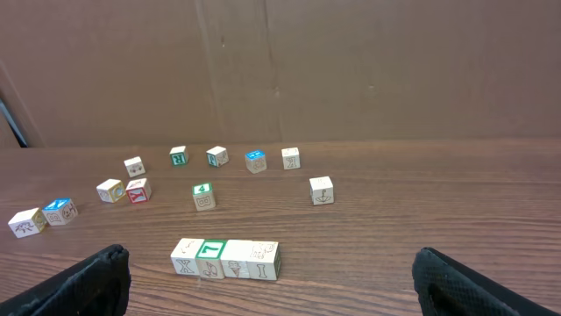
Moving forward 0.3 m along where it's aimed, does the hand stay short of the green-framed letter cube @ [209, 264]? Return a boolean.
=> False
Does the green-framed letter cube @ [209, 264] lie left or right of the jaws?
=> left
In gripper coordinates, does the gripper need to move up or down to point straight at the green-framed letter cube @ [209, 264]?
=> Down
